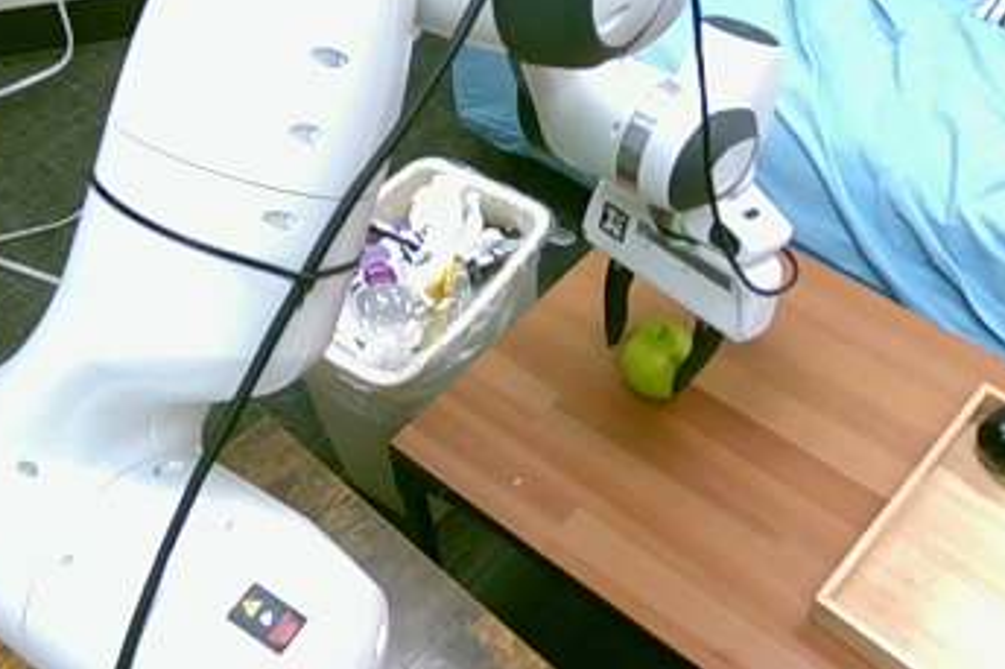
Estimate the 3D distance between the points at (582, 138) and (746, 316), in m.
0.220
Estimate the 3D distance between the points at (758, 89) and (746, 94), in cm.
1.8
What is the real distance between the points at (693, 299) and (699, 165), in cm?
19.8
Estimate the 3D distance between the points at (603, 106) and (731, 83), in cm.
10.2
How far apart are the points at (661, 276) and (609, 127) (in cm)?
21.1
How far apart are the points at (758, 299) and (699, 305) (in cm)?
6.2
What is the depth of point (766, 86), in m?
0.924
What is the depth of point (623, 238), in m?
1.066
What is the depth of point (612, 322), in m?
1.117
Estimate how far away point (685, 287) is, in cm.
102.6
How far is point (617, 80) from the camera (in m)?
0.883
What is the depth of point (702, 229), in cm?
97.2
